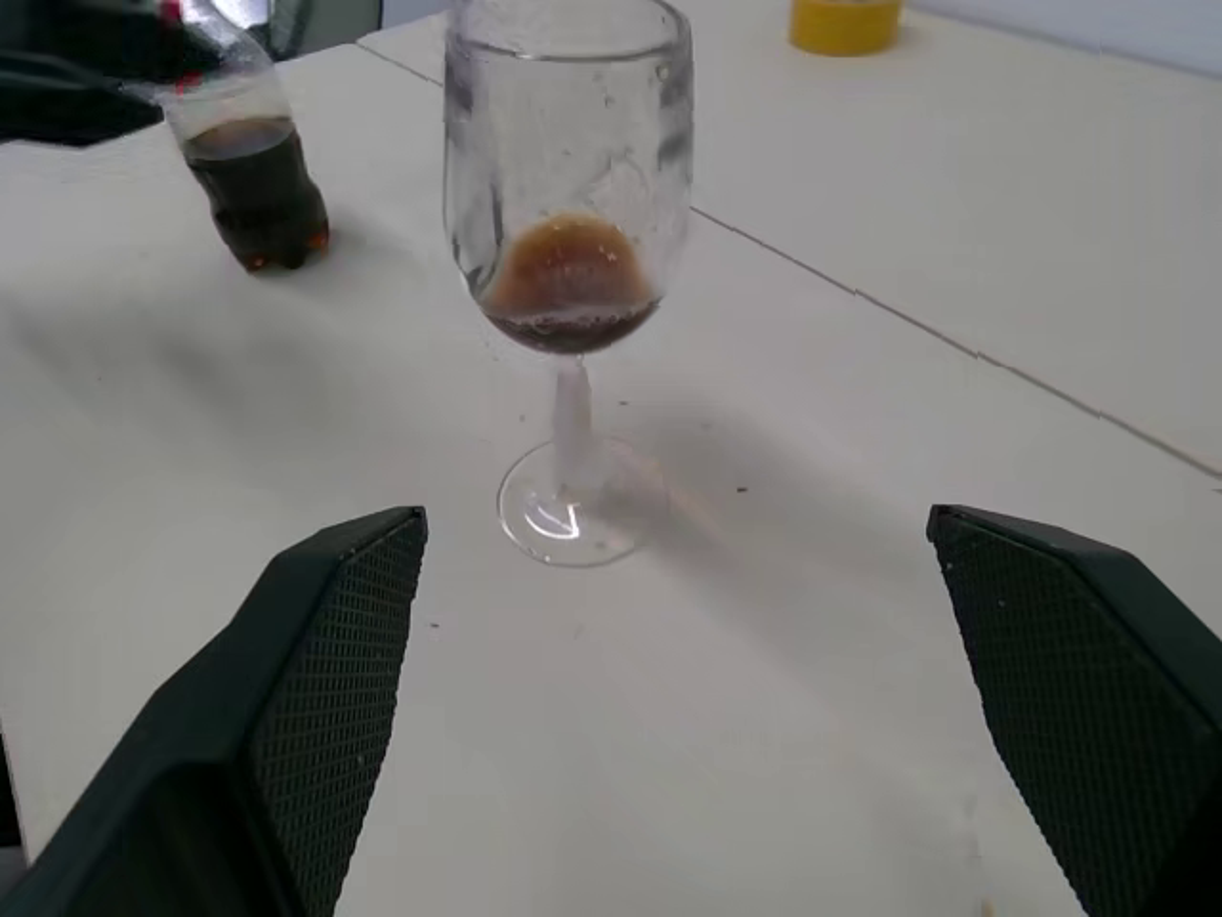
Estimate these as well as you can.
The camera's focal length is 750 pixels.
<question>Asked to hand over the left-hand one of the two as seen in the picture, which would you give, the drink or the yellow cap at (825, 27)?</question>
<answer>The drink</answer>
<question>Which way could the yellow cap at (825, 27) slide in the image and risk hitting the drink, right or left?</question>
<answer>Left</answer>
